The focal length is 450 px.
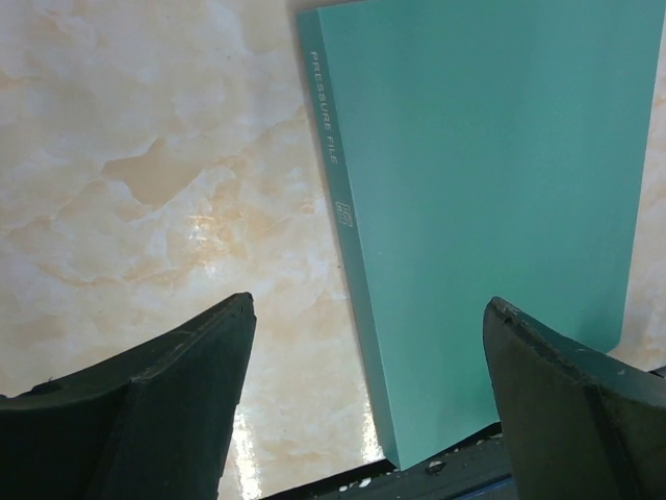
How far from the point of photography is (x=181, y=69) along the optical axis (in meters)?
0.207

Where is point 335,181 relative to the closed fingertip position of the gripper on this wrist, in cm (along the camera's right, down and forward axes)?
(-0.9, -5.7, 10.0)

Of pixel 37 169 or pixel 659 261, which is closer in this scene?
pixel 37 169

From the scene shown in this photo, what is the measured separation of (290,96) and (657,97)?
26.0 centimetres

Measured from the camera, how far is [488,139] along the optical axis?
0.265 meters

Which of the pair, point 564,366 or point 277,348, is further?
point 277,348

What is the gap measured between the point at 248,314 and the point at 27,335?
15.3cm

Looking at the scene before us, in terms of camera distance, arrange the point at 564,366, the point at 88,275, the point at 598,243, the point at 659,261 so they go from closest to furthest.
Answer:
the point at 564,366, the point at 88,275, the point at 598,243, the point at 659,261

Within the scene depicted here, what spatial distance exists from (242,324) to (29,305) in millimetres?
150

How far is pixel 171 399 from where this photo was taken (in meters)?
0.091

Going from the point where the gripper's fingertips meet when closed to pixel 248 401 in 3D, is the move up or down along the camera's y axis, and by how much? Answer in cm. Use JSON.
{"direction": "down", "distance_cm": 7.7}

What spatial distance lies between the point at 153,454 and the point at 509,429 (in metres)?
0.087

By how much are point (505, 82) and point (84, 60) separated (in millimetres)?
215

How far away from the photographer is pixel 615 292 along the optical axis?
0.363 meters

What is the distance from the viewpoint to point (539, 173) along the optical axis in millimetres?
287

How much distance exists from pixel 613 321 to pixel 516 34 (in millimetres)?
268

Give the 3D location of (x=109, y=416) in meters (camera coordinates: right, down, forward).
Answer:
(-0.034, 0.025, 0.071)

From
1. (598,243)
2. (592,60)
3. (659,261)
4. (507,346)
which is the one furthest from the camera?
(659,261)

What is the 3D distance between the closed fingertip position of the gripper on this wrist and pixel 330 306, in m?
0.135

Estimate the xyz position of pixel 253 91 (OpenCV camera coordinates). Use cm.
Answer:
(-3.8, -7.7, 22.0)

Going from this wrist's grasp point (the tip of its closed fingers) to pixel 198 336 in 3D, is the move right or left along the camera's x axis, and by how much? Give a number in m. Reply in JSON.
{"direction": "left", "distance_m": 0.042}

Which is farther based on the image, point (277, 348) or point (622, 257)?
point (622, 257)

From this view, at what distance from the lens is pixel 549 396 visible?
0.091 metres

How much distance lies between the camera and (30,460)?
0.185 ft

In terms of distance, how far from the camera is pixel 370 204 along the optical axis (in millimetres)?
258

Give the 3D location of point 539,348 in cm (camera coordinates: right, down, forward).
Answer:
(4.6, 2.2, 9.7)

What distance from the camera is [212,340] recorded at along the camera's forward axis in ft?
0.373
